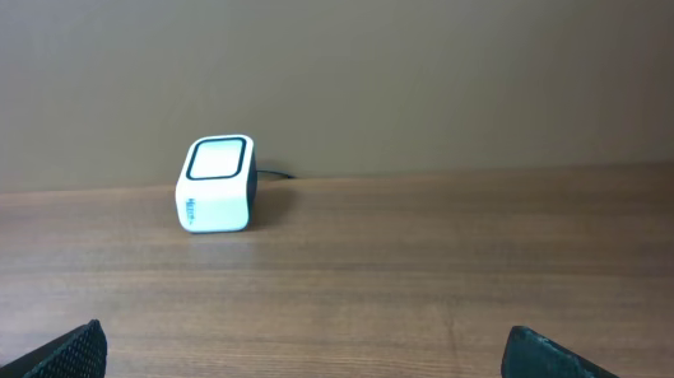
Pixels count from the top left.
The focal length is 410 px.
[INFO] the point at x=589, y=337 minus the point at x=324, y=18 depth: -20.9 centimeters.
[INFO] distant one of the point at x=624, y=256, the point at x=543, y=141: The point at x=543, y=141.
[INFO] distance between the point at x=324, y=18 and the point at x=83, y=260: 42.7 centimeters.
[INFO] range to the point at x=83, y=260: 46.9 centimeters.
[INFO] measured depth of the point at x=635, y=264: 41.2 centimeters.
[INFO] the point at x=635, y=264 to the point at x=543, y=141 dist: 23.9 centimeters.
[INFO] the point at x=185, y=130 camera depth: 61.6 centimeters.
